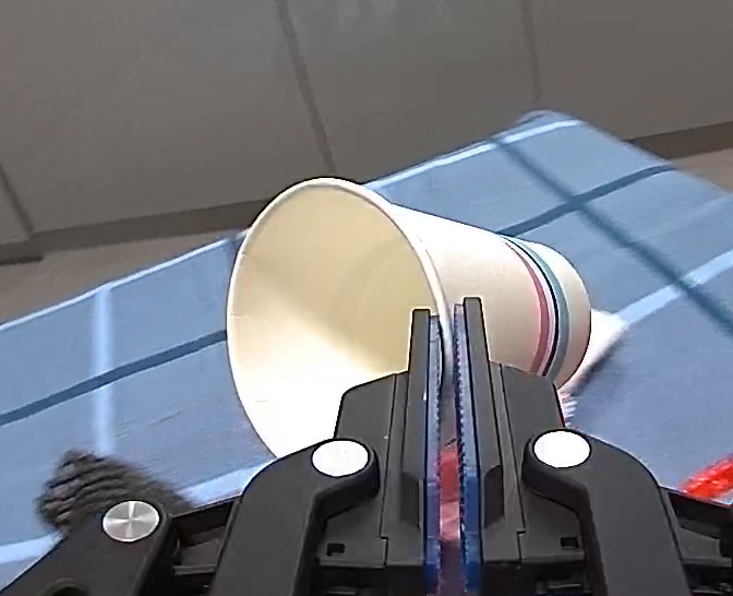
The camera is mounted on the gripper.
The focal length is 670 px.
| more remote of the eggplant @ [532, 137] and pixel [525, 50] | eggplant not visible |
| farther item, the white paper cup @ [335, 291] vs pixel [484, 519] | the white paper cup @ [335, 291] |
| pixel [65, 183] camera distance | 1.436 m |
